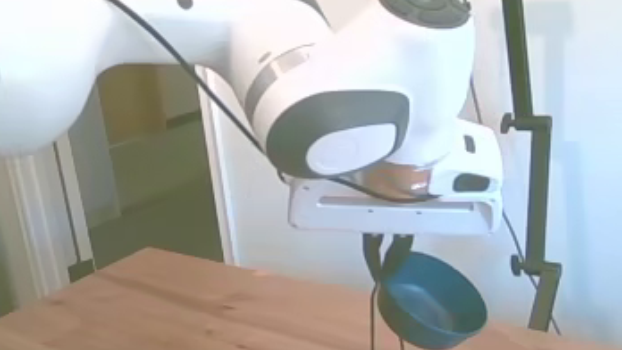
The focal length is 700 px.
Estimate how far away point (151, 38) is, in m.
0.532
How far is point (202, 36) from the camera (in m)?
0.555
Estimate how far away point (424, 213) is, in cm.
64.2
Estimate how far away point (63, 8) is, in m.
0.428
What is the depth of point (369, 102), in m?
0.490
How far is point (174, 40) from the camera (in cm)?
54.3
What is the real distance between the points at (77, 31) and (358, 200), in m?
0.318
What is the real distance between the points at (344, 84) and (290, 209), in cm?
19.6
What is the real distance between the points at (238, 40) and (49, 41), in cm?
18.5
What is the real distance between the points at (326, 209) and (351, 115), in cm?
18.2
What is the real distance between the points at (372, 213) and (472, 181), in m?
0.101
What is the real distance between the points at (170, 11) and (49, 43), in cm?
14.4
